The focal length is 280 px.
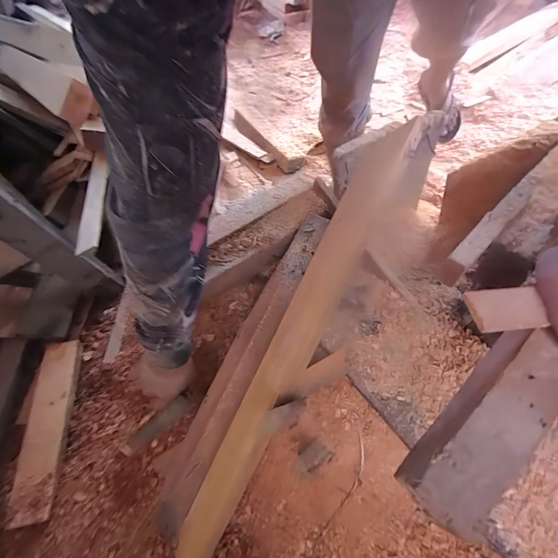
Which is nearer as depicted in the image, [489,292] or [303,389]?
[489,292]

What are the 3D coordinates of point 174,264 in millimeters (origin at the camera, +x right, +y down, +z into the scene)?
(-112, -17, 304)

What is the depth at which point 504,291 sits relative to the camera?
0.767 ft

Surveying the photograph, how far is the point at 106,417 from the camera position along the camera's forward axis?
26.23 inches

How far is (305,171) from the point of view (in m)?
1.06

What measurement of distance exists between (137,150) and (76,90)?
2.057ft

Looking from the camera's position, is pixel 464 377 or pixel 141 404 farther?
pixel 141 404

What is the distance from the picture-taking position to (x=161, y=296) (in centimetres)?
32.8

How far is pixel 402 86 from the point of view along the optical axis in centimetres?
137.2

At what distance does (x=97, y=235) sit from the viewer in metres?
0.54

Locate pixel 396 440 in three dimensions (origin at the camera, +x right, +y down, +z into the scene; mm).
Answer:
(189, 256, 435)

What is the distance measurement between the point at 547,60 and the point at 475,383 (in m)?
1.85

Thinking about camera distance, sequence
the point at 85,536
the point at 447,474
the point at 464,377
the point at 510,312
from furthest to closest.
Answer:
the point at 85,536
the point at 464,377
the point at 510,312
the point at 447,474

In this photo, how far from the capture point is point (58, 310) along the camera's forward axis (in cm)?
72.3

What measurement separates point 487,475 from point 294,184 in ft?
3.33

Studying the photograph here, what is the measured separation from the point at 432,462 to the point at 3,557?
31.16 inches

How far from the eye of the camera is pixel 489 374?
234 millimetres

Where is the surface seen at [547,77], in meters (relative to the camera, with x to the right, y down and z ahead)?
(1.258, -0.943, 1.203)

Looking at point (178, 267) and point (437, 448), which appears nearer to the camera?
point (437, 448)

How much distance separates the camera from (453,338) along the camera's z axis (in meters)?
0.43

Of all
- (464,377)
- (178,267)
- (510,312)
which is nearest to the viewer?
(510,312)

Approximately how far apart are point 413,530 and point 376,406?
20.9cm

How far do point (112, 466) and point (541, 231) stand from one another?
890mm
